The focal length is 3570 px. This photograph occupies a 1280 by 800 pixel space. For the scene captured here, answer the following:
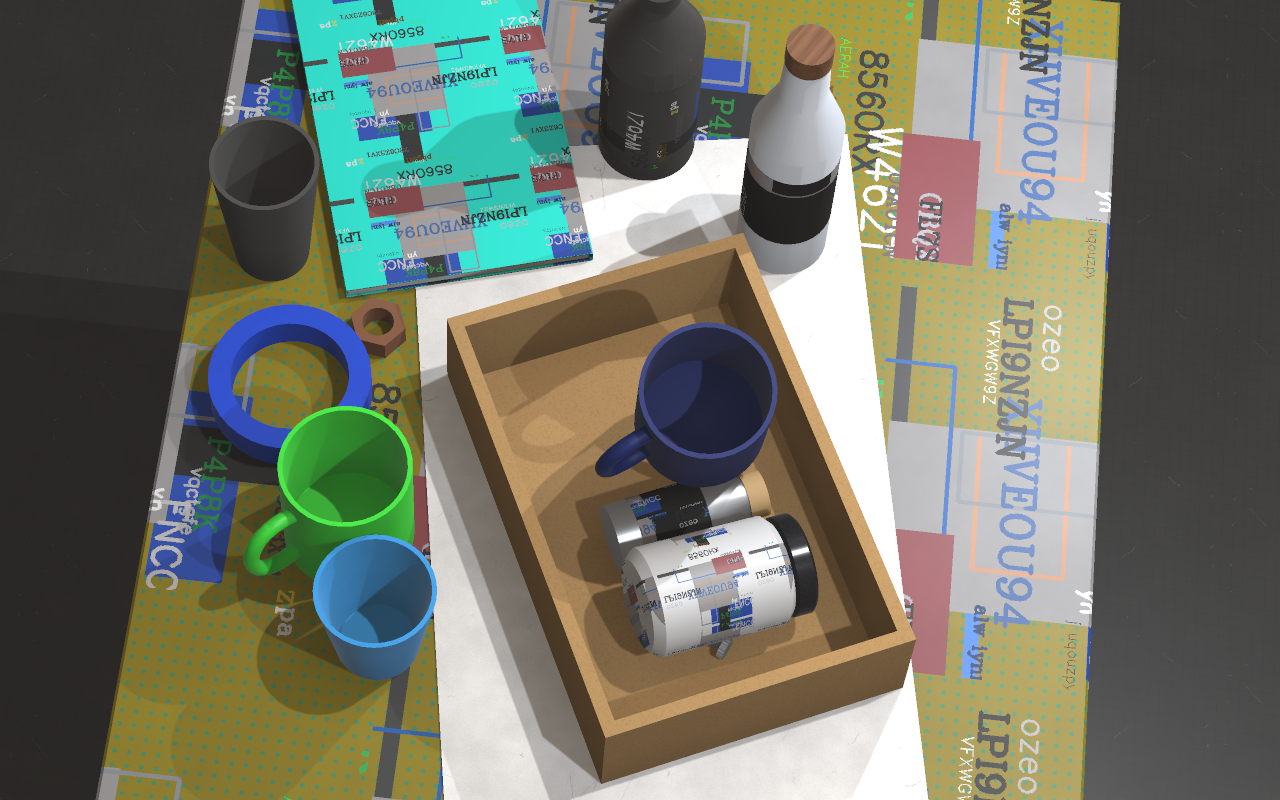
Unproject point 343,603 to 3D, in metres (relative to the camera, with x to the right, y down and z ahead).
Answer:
(-0.184, 0.126, 2.218)

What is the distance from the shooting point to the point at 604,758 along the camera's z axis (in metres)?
2.16

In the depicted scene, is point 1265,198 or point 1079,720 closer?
point 1079,720

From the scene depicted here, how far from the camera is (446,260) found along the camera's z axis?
7.700 ft

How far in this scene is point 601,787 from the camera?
7.191 feet

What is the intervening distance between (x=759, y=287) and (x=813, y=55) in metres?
0.17

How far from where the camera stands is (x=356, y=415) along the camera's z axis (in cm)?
220.9

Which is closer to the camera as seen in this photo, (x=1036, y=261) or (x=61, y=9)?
(x=1036, y=261)

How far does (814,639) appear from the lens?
2.24 m

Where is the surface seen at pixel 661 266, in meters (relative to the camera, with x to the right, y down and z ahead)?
(0.014, -0.085, 2.277)

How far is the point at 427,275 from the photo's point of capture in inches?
92.17

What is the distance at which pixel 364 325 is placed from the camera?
2331mm

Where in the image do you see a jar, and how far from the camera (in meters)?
(719,583), 2.172 meters

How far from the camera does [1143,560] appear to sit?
117.65 inches

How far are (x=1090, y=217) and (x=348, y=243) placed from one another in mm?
497

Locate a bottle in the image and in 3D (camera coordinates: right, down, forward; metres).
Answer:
[793,158], at (0.096, -0.151, 2.238)

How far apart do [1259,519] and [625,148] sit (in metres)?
0.88

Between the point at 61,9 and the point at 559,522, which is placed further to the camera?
the point at 61,9

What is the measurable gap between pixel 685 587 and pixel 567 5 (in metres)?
0.49
